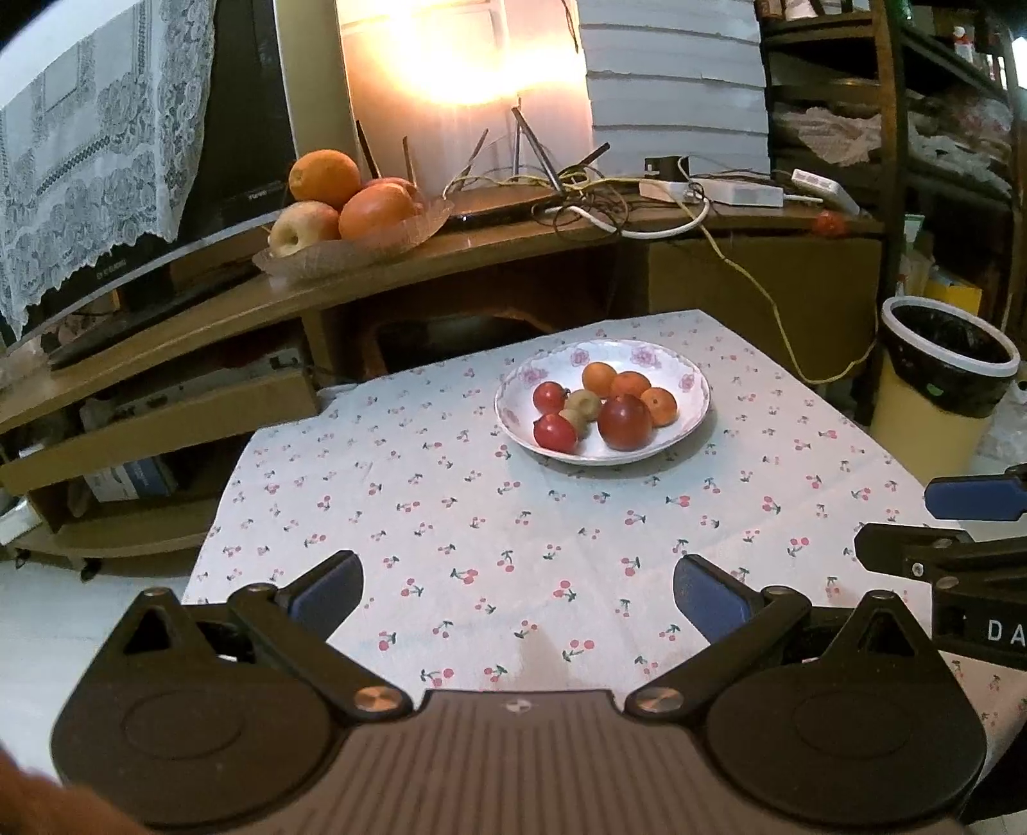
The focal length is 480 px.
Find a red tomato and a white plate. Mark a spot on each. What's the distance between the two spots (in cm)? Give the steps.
Red tomato: at (554, 433), depth ≈ 35.9 cm
White plate: at (665, 367), depth ≈ 43.0 cm
Difference across the image ≈ 12.8 cm
Depth difference = 43.0 - 35.9 = 7.1 cm
Distance = √(difference across the image² + depth difference²) = √(12.8² + 7.1²) = 14.6 cm
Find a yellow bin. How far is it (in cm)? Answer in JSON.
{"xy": [914, 410], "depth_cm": 52.3}
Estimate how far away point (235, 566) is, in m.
0.326
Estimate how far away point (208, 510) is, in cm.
60.8
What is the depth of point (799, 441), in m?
0.348
